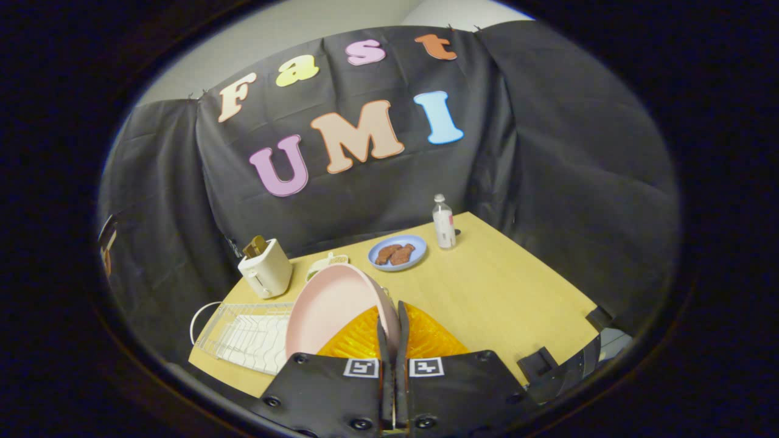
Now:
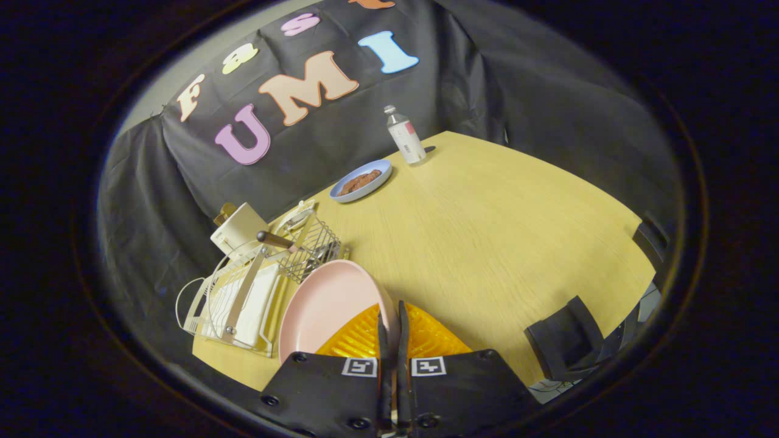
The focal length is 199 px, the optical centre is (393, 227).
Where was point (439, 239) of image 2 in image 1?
[467, 318]
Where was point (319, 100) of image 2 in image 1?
[366, 155]
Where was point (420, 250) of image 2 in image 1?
[454, 324]
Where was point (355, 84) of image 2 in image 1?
[401, 147]
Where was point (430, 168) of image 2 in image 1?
[457, 255]
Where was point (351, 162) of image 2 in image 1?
[378, 222]
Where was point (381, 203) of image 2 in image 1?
[419, 279]
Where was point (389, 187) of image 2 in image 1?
[424, 265]
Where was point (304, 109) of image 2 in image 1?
[349, 161]
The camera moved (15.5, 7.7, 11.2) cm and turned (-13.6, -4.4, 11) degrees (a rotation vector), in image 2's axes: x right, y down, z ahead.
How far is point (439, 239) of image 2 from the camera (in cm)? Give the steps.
Same point in image 1: (467, 318)
Lens distortion: too large to triangulate
Depth by eye ~ 28.1 cm
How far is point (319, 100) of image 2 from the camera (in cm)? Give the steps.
Same point in image 1: (366, 155)
Lens distortion: too large to triangulate
Depth by eye ~ 60.5 cm
